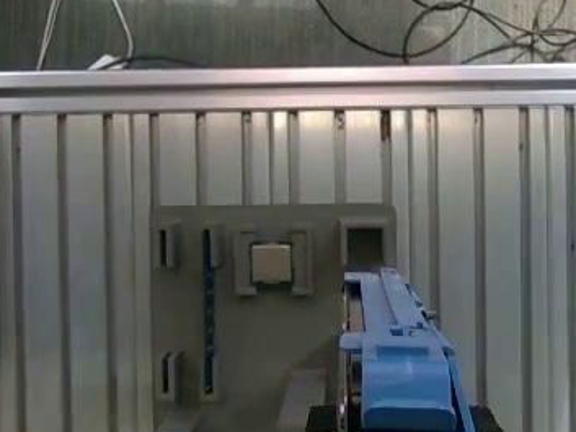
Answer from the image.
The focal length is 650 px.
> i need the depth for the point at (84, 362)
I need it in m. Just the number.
0.584
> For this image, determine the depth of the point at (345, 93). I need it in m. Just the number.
0.553
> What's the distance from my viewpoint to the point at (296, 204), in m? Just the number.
0.553
